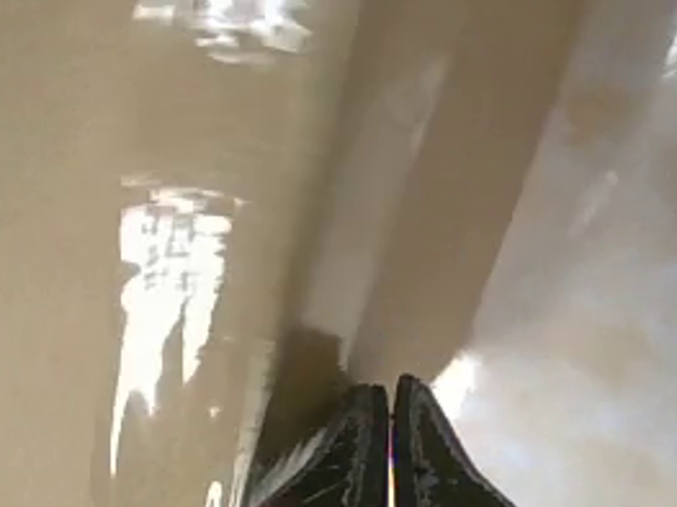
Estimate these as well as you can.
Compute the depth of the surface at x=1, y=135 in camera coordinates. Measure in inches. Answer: ~4.8 inches.
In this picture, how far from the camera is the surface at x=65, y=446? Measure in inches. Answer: ~5.4 inches.
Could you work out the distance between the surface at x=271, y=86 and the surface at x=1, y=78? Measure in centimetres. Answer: ~3.3 centimetres.
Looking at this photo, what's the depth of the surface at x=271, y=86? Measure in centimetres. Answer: ~10.9 centimetres.
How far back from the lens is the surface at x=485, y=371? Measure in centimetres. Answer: ~21.3 centimetres.
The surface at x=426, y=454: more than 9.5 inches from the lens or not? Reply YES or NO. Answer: NO.
